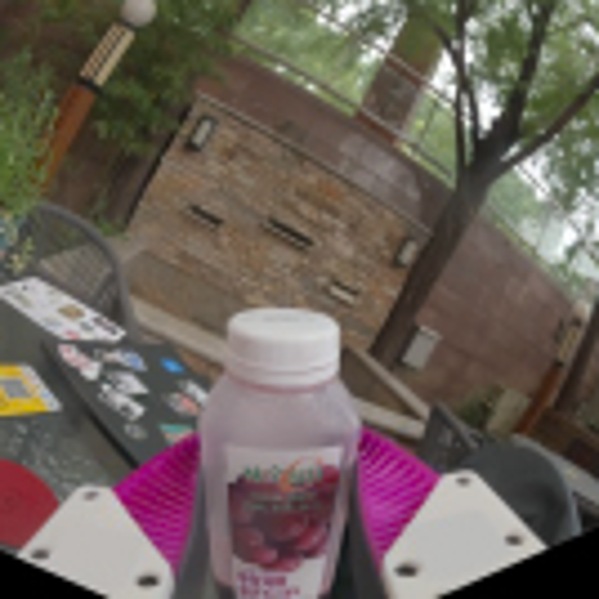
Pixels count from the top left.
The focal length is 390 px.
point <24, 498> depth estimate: 205mm
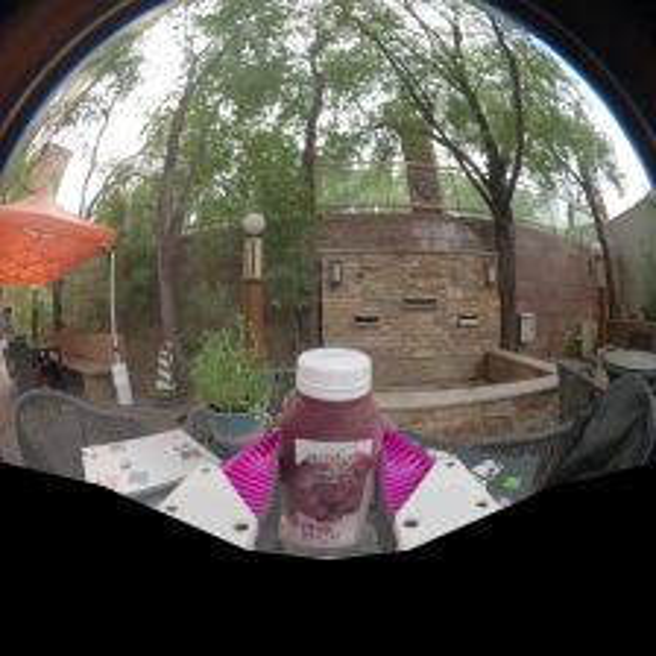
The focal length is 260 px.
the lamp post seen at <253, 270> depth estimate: 2594mm
